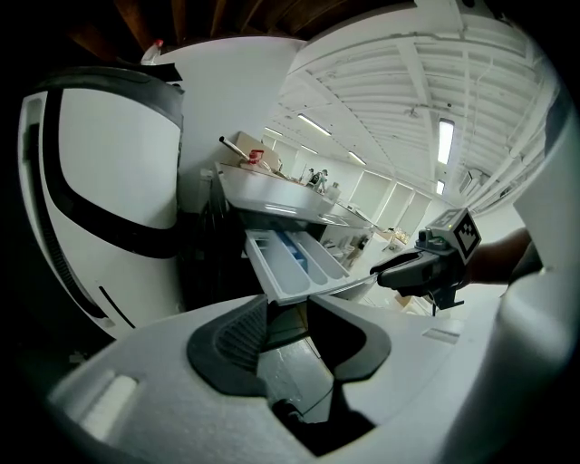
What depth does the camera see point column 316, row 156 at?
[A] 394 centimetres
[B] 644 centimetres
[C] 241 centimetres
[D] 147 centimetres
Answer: B
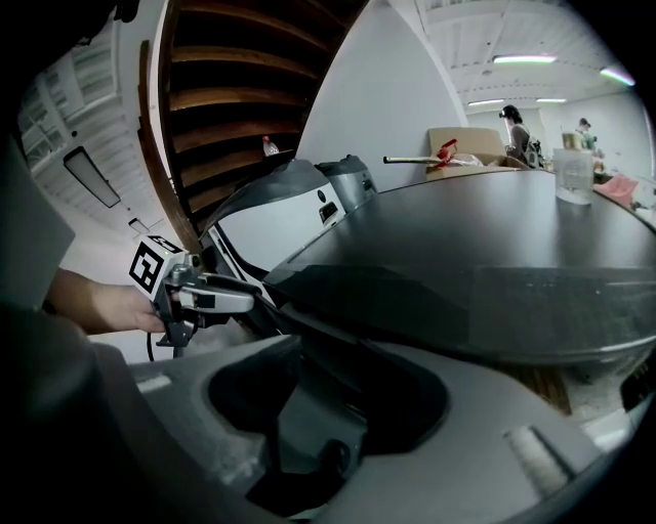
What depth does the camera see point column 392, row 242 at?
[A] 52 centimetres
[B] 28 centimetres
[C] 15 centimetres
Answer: C
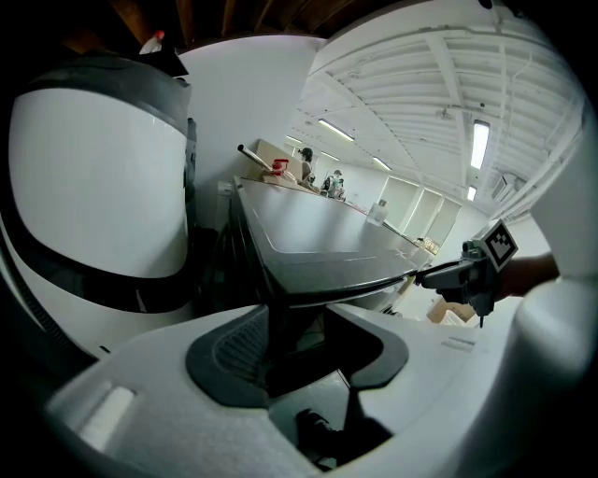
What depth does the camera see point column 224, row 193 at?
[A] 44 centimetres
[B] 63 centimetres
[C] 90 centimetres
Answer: C
